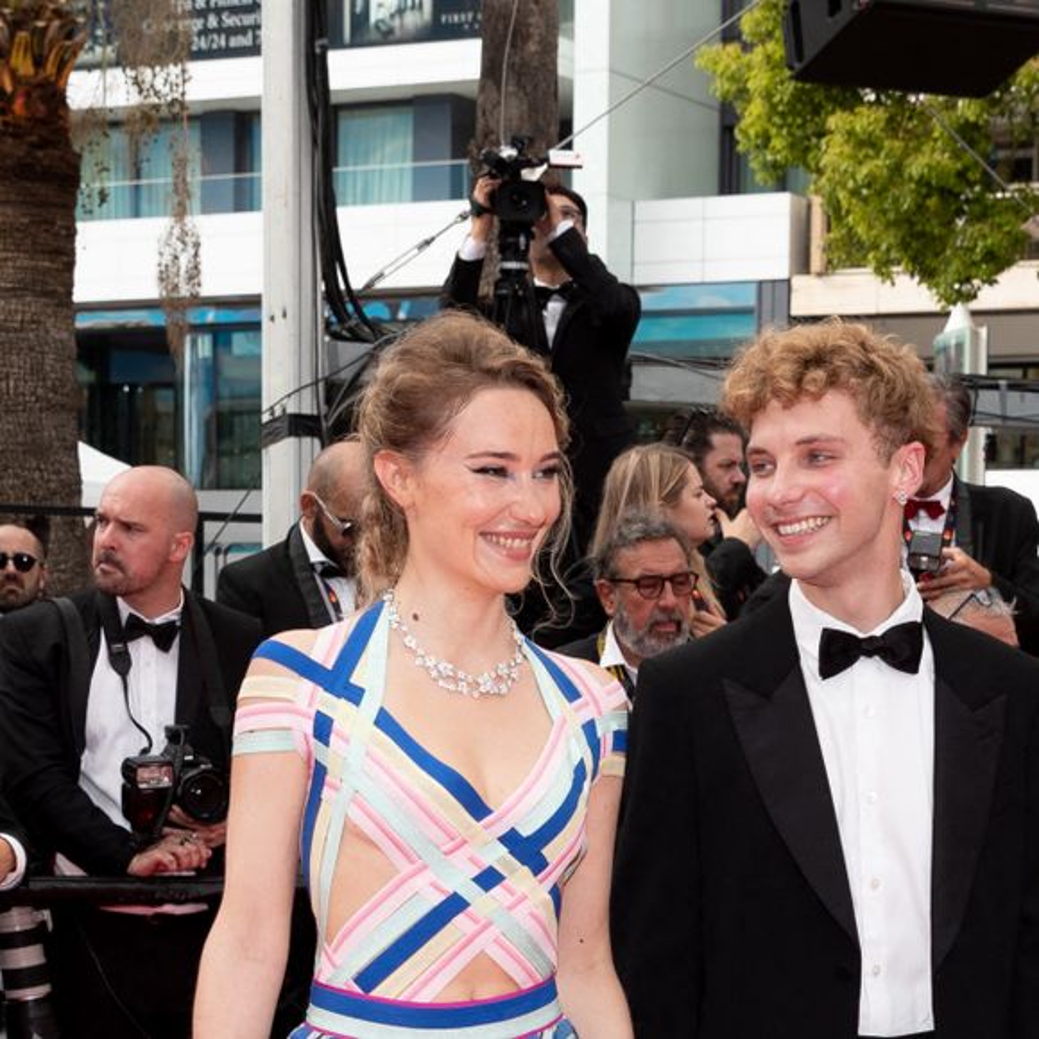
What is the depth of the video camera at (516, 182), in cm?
641.4
